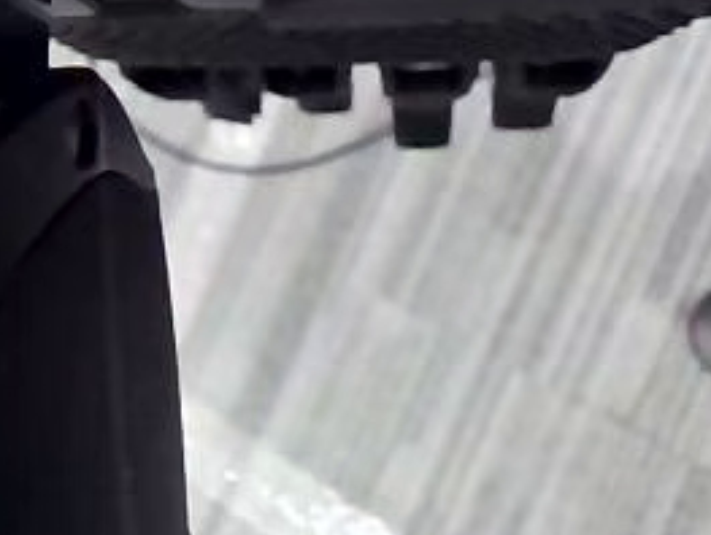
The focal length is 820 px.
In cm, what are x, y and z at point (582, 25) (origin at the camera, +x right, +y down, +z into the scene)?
(2.2, -2.3, 7.8)

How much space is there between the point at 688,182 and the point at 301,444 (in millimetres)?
374

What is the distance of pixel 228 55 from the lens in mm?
83

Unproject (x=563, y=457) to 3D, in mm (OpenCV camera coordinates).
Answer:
(154, 140, 652)

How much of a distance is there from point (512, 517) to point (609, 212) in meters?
0.24

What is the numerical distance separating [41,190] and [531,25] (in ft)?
0.15

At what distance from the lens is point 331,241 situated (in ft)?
2.25

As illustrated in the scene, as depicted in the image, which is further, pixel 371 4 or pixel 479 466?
pixel 479 466

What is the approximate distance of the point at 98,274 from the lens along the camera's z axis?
0.238ft

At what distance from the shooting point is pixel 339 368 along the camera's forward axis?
2.279 ft

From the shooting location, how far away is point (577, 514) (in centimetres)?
65.4

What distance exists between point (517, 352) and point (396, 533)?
0.18 meters

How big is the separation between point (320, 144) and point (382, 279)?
4.88 inches

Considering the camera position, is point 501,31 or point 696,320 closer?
point 501,31

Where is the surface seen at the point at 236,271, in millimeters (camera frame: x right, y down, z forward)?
(-105, 4, 712)

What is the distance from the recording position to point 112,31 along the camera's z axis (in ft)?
0.24

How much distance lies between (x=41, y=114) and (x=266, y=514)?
70.1 cm

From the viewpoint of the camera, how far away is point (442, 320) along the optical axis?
667 mm

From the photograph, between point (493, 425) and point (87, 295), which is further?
point (493, 425)

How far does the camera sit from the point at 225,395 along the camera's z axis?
72.7 centimetres

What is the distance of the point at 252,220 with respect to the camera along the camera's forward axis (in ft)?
2.31
